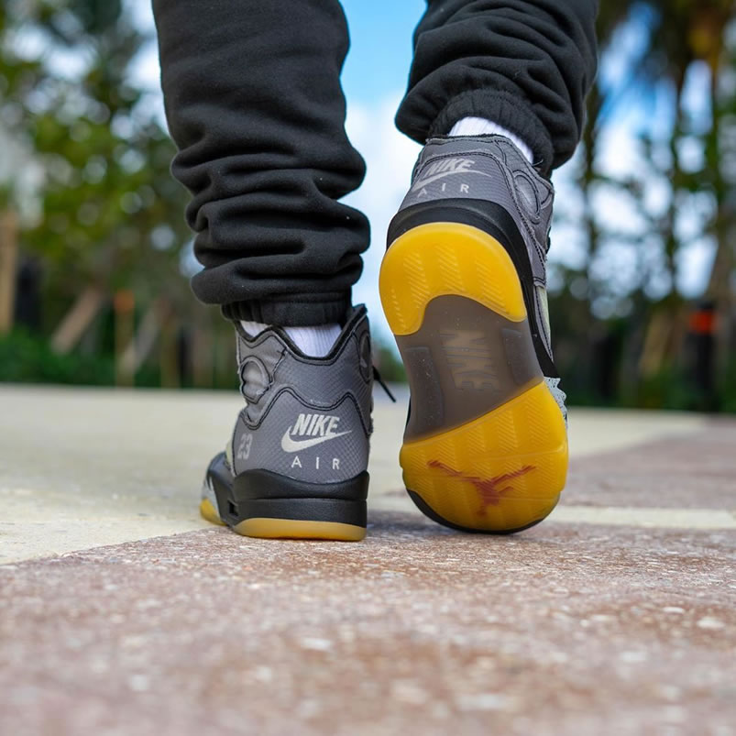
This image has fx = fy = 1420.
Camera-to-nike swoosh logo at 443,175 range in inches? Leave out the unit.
35.6
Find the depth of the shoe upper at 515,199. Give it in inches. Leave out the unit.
35.7
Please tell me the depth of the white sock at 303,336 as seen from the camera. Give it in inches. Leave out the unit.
37.7
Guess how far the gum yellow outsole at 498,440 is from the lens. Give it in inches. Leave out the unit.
35.6
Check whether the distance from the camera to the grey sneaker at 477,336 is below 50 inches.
Yes.
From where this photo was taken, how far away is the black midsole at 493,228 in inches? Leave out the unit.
34.6
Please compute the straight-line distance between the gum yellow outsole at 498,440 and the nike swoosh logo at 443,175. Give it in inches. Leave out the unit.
6.8
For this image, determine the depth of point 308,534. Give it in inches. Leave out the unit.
35.7
